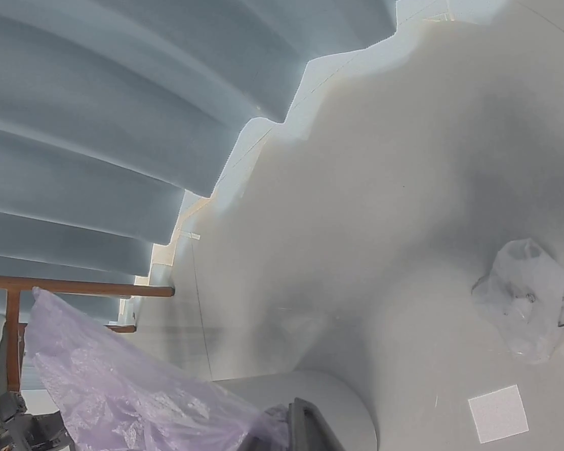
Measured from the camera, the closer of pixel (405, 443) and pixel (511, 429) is pixel (511, 429).
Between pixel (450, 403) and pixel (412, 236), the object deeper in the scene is pixel (412, 236).
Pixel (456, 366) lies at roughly 21 cm from the camera.
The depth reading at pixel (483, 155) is 25 cm.
